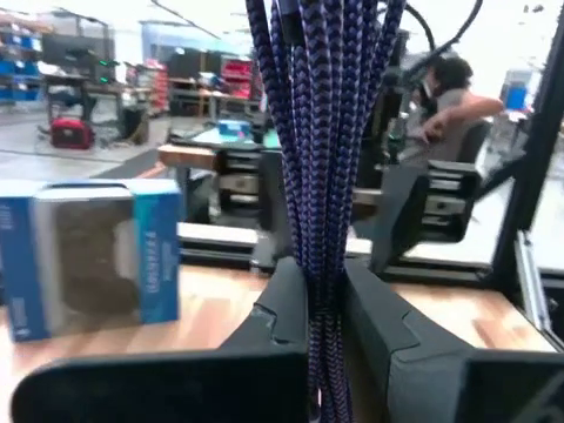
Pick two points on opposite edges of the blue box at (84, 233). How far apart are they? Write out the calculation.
Real span ≈ 17.1 cm
Endpoints: (84, 181), (86, 326)
Span in pixels = √((86 − 84)² + (326 − 181)²) = 145 px
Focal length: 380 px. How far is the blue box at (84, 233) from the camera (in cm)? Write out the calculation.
Depth = focal length × real span / span in pixels = 380 × 17.1 / 145 = 44.8 cm
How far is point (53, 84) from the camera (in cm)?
435.3
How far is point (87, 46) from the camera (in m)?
4.272
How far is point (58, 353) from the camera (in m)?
0.402
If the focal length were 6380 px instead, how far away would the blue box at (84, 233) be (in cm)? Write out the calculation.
Depth = focal length × real span / span in pixels = 6380 × 17.1 / 145 = 752.4 cm
